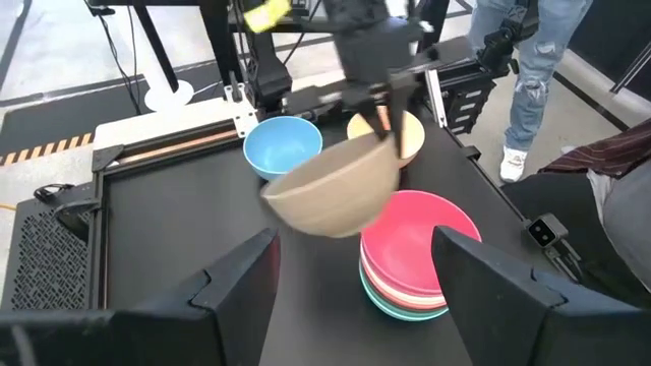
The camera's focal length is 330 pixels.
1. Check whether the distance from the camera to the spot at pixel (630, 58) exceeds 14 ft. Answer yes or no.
no
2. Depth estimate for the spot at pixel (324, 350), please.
1.6 ft
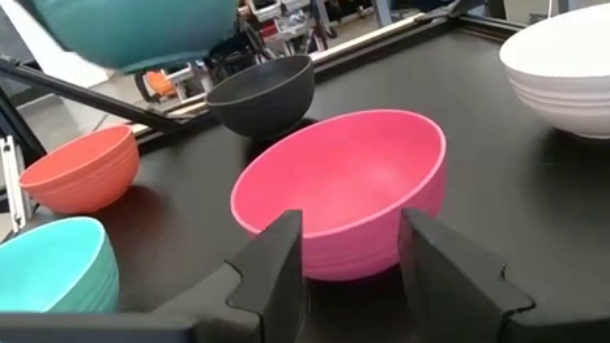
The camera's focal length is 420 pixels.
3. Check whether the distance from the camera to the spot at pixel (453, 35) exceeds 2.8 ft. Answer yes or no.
no
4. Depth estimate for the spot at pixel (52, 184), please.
1.6 ft
